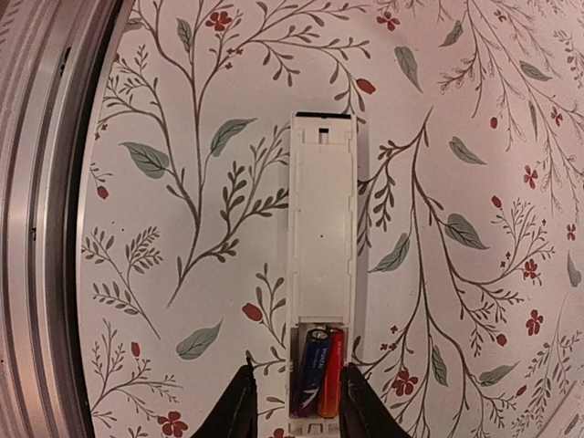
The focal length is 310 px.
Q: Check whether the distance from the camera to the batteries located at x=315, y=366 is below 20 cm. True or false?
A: True
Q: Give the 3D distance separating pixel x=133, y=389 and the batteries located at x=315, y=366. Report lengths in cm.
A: Roughly 10.8 cm
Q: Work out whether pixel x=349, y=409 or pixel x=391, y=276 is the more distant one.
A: Pixel x=391, y=276
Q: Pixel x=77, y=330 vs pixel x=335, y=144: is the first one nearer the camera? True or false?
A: False
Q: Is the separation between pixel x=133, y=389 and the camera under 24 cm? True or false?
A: True
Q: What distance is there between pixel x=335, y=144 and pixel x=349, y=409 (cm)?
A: Roughly 10.1 cm
